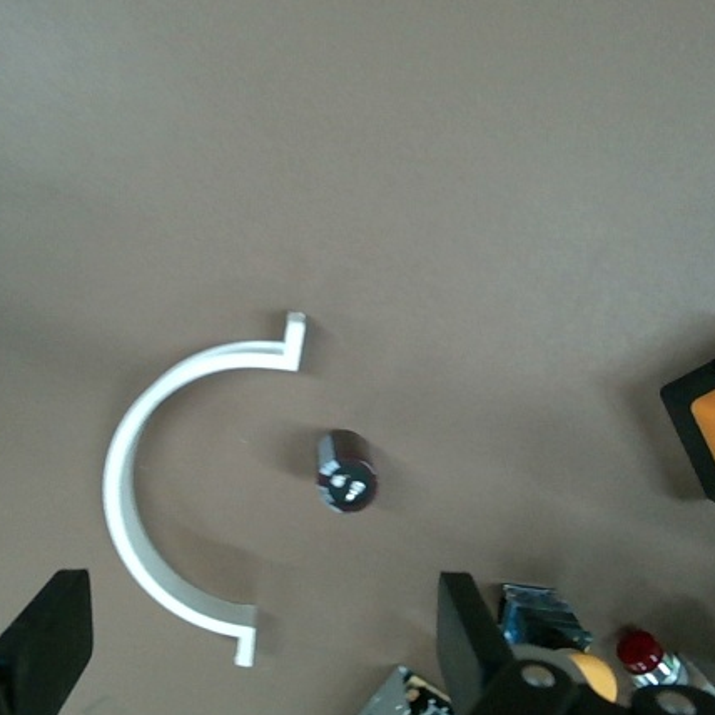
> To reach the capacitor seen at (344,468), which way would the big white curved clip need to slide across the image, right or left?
Right
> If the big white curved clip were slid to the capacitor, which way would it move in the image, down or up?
Up
